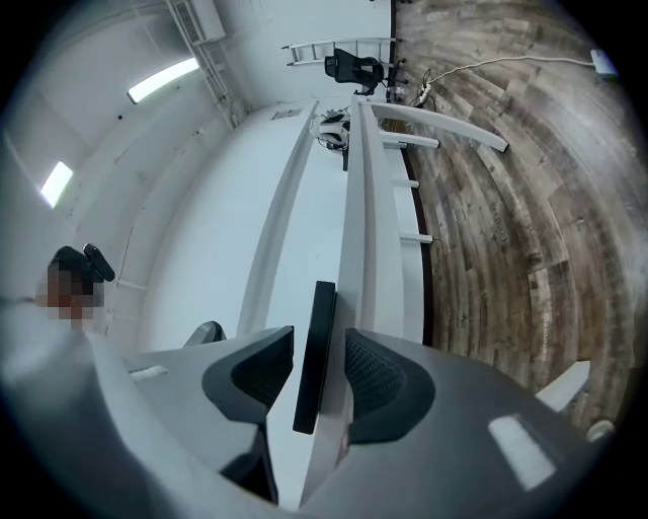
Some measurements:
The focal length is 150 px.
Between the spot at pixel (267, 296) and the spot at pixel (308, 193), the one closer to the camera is the spot at pixel (267, 296).
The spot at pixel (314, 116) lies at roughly 6.5 ft from the camera.
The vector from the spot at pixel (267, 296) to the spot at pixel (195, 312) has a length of 2.3 ft.
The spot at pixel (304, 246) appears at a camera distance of 4.2 ft.
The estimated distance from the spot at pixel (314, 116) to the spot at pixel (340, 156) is 4.0 ft.
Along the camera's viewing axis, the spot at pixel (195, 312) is 3.5 ft out.
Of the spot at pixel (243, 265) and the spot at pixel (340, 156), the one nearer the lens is the spot at pixel (243, 265).
